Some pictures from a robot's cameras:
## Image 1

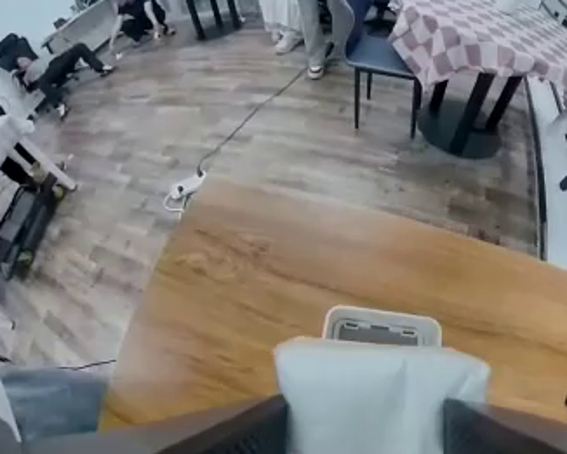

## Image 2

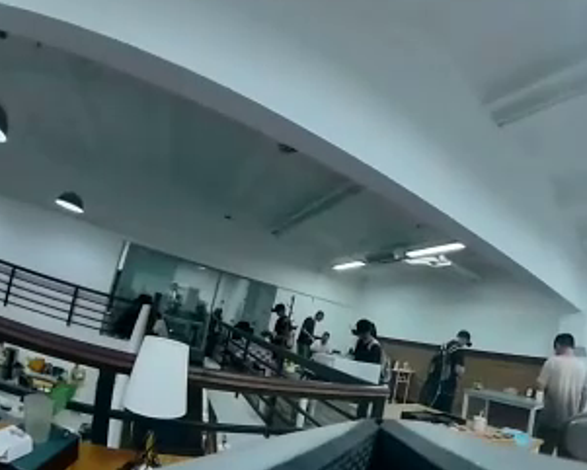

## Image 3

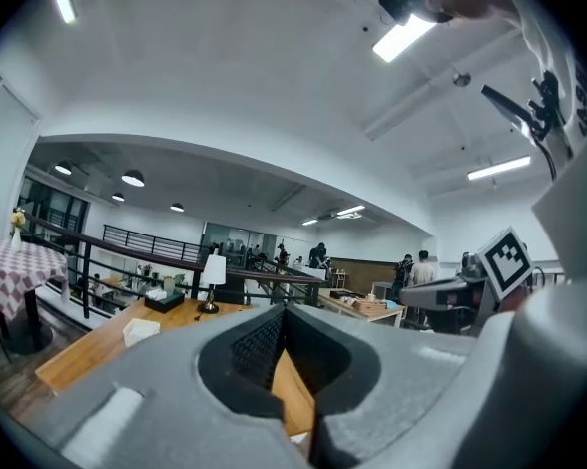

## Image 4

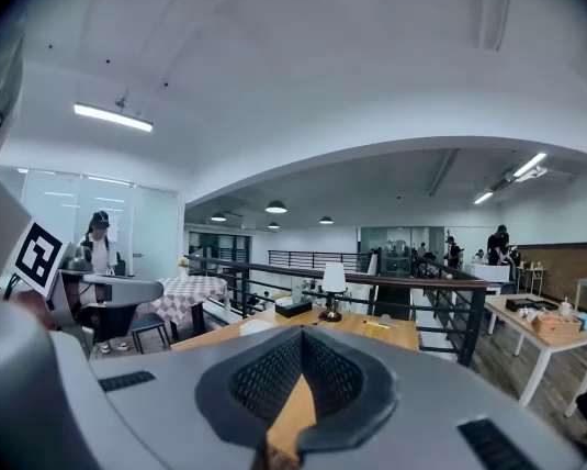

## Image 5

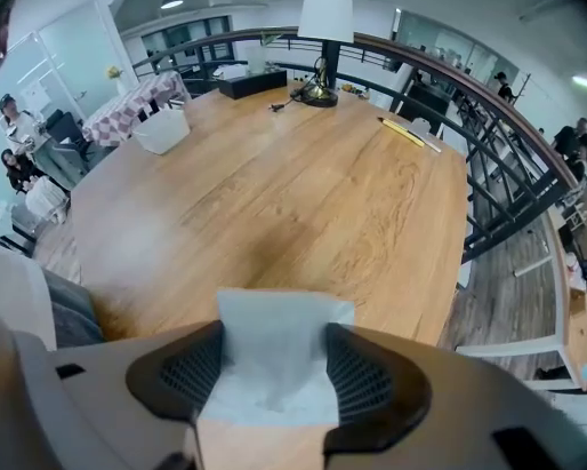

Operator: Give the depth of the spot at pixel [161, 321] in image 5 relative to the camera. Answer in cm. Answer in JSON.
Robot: {"result_cm": 20.1}
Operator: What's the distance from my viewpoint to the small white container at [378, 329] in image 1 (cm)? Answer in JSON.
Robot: {"result_cm": 28.6}
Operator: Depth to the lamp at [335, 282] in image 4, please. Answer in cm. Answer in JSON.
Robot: {"result_cm": 98.7}
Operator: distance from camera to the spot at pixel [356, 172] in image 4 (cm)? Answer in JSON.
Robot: {"result_cm": 458.2}
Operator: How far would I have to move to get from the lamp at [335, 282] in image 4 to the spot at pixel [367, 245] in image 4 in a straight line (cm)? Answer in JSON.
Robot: {"result_cm": 586.0}
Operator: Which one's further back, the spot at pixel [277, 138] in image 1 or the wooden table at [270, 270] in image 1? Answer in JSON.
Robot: {"result": "spot at pixel [277, 138] in image 1"}
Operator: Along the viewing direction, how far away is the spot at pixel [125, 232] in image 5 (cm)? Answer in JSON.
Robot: {"result_cm": 26.3}
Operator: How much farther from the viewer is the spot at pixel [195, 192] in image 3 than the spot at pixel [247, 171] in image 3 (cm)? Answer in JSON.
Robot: {"result_cm": 109.5}
